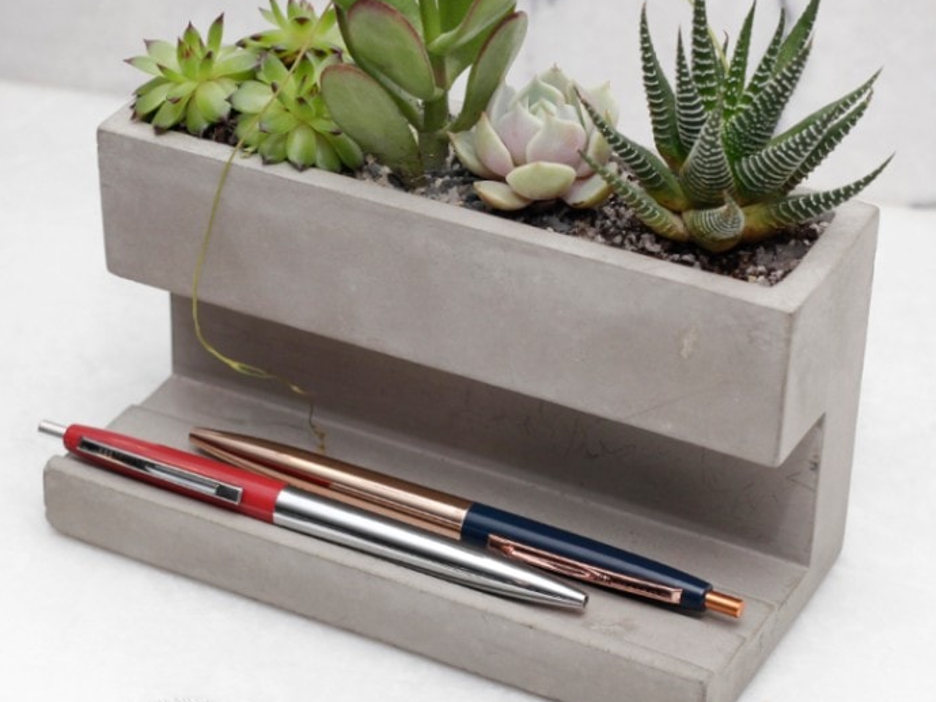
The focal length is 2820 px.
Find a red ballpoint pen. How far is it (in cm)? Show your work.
Position in the image: (309, 515)
Endpoints: (40, 425), (582, 604)
Size in the image = sqrt((582 - 40)**2 + (604 - 425)**2) = 571 px
Physical size ~ 12.9 cm
Distance from the camera = focal length * physical size / size in the image = 2820 * 12.9 / 571 = 63.7 cm
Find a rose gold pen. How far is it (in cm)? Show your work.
Position in the image: (472, 523)
Endpoints: (190, 433), (741, 608)
Size in the image = sqrt((741 - 190)**2 + (608 - 433)**2) = 578 px
Physical size ~ 12.9 cm
Distance from the camera = focal length * physical size / size in the image = 2820 * 12.9 / 578 = 62.9 cm
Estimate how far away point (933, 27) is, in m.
0.765
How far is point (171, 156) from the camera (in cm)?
63.4
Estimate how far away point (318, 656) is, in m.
0.633
